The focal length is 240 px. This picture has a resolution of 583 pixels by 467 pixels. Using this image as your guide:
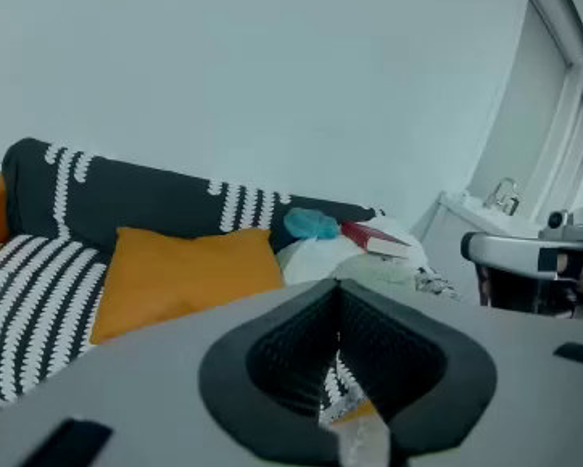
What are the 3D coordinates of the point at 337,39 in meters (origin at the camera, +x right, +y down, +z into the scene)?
(0.144, -0.674, 0.661)

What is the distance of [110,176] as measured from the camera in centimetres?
70.3

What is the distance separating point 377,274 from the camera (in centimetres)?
73.9

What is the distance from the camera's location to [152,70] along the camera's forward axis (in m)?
0.61

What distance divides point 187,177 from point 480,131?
150.4cm

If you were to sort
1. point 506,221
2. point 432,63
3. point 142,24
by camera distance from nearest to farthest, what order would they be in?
point 142,24 < point 432,63 < point 506,221

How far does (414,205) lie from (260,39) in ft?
3.52

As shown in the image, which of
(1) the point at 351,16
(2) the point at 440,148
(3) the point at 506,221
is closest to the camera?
(1) the point at 351,16

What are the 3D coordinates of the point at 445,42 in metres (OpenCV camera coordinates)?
(0.682, -0.829, 0.722)

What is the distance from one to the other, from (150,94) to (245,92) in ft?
1.02

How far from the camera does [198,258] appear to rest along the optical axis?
0.70 meters

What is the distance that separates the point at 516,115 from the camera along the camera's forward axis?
1.22 m

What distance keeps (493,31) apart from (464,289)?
56.29 inches

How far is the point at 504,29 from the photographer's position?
70.7 centimetres

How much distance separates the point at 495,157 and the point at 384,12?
143.9cm

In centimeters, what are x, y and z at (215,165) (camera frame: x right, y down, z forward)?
(-27.4, -23.0, 83.0)

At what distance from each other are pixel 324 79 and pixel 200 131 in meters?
0.47

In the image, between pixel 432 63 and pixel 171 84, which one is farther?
pixel 432 63

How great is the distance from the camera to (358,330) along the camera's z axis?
99 millimetres

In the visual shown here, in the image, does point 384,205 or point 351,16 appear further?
point 384,205

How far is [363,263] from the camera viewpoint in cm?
75.3

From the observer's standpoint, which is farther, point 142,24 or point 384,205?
point 384,205

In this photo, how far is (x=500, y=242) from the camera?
0.498 ft
